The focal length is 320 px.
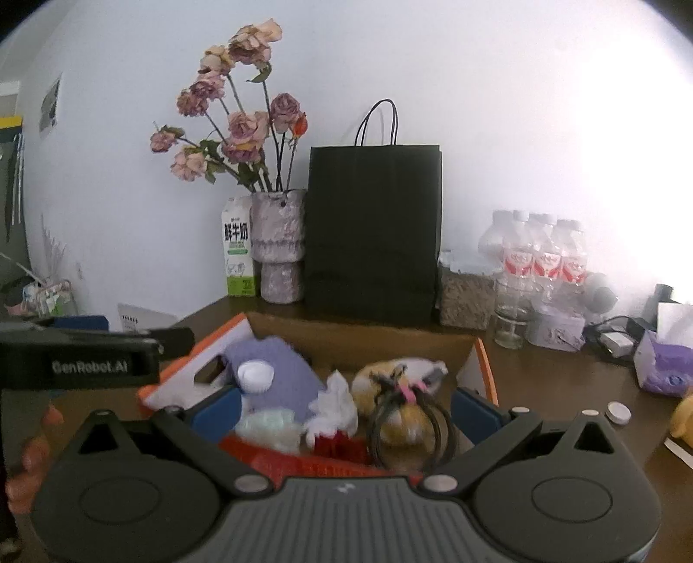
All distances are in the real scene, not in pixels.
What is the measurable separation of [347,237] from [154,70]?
3.041 feet

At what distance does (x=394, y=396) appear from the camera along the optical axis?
0.29 m

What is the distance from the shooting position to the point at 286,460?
0.22 meters

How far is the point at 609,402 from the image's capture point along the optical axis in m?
0.34

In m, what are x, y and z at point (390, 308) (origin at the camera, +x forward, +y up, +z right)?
(0.600, 0.009, 0.080)

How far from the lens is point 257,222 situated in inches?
24.88

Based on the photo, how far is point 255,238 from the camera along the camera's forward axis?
25.53 inches

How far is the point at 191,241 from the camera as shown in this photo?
0.87 metres

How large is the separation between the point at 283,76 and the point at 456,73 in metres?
0.39

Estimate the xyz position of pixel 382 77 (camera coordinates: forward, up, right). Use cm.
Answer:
(54.2, 49.4, 7.4)

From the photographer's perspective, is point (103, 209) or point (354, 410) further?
point (103, 209)

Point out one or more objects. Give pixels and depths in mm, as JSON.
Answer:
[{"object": "box", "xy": [481, 360], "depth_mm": 340}]

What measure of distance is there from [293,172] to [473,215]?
0.41m

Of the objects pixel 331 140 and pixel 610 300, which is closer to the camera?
pixel 610 300

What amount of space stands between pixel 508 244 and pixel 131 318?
1.34m

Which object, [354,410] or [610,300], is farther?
[610,300]

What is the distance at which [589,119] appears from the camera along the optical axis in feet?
1.39

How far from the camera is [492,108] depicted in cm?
49.6
